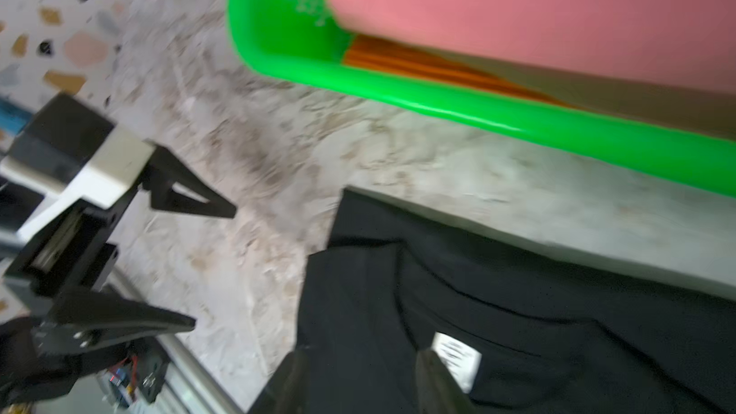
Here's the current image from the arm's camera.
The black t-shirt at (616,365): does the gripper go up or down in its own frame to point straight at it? Down
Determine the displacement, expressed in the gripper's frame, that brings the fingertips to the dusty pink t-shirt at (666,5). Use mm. Right by 129 millimeters, up by 97 millimeters, forward by 87 millimeters
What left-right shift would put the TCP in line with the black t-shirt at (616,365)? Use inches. Right by 5.6 inches
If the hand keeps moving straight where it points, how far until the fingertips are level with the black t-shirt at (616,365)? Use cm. 5.0 centimeters
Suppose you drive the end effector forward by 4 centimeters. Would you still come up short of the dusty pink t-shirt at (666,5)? Yes
